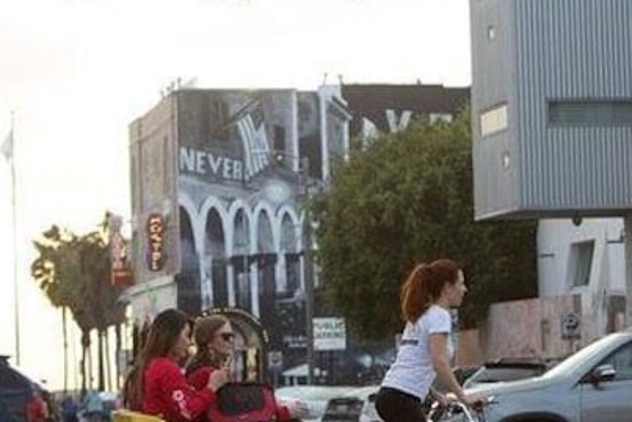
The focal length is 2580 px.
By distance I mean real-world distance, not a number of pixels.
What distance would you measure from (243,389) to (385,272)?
64.7 meters

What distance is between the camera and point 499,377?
33.8 m

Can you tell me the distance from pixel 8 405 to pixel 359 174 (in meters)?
52.2

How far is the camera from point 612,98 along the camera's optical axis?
57375 mm

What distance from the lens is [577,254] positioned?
239ft

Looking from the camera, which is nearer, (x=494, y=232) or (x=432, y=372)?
(x=432, y=372)

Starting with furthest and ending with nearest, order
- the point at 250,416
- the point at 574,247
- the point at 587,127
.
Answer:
the point at 574,247 > the point at 587,127 > the point at 250,416

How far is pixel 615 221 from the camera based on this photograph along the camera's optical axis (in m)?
66.6

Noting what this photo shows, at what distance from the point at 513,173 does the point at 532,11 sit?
3679 mm

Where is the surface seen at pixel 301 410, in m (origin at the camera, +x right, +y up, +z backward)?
(-0.09, -1.25, -16.17)

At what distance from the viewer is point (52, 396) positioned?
29.9 metres

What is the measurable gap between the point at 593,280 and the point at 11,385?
140 feet

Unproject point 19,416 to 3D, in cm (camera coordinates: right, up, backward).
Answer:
(-321, -223, -2811)

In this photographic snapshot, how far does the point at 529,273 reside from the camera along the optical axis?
7895cm

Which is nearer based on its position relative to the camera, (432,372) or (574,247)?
(432,372)

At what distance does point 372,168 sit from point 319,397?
71.2 ft

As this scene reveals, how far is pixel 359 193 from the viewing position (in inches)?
3121

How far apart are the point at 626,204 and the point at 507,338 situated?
18.4 meters

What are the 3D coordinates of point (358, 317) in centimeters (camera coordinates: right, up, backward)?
(131, -331, -7993)

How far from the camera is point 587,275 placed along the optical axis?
72268 mm

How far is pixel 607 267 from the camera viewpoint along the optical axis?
67.7 metres

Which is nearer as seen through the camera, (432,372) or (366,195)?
(432,372)

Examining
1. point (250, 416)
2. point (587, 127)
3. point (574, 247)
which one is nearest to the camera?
point (250, 416)
